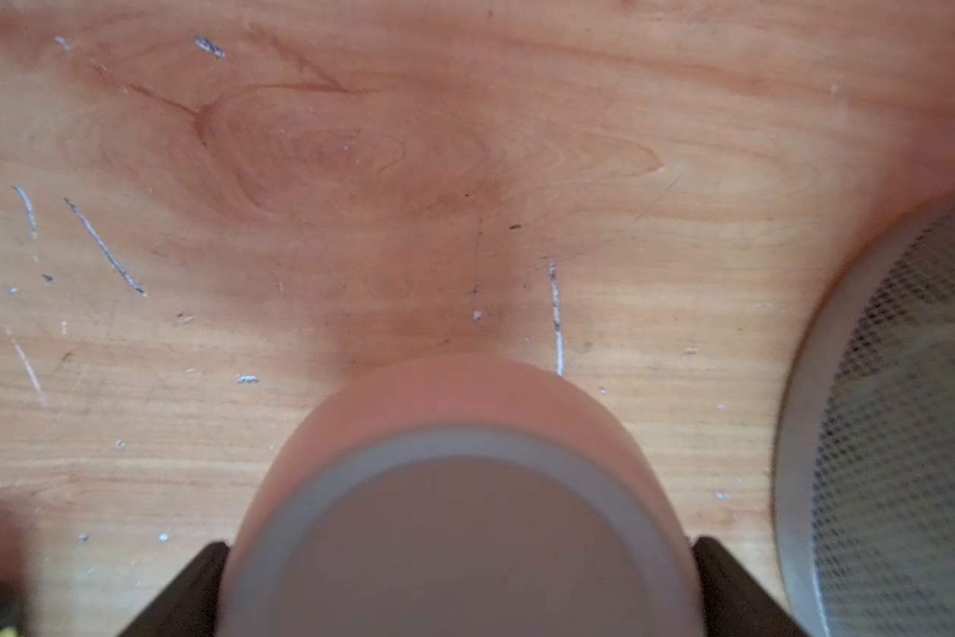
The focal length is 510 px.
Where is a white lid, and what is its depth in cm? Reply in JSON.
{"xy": [461, 601], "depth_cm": 7.6}
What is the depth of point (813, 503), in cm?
16.5
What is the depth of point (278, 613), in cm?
7.5
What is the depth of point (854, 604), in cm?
15.3
